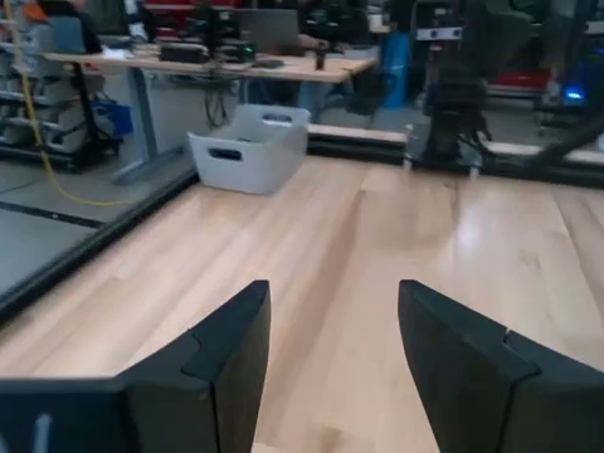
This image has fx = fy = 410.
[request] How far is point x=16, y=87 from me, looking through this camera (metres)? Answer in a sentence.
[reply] The z-distance from the camera to point x=16, y=87 is 2.596 metres.
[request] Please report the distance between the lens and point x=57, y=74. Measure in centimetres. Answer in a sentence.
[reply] Point x=57, y=74 appears at a camera distance of 255.7 centimetres.
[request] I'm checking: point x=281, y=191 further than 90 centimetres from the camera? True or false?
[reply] False
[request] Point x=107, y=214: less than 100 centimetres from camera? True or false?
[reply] False
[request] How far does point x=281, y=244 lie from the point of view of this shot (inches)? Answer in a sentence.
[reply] The depth of point x=281, y=244 is 19.3 inches.
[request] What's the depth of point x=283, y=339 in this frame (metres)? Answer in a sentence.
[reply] The camera is separated from point x=283, y=339 by 0.357 metres.
